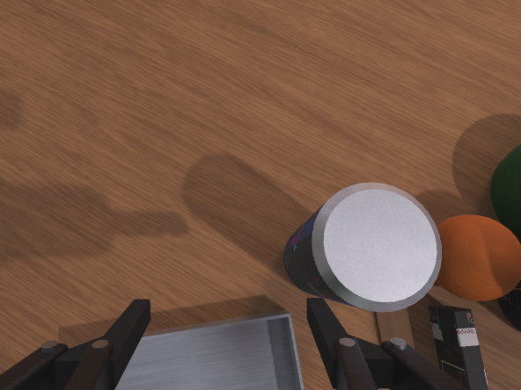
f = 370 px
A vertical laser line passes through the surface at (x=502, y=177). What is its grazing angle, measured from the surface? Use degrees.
7 deg
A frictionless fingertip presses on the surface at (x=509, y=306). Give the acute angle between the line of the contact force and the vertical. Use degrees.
90 deg
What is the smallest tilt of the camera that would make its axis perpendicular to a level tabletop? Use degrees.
13 deg
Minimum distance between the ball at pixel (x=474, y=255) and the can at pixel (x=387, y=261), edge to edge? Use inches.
1.7in
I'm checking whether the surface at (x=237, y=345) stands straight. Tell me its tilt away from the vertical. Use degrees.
90 deg
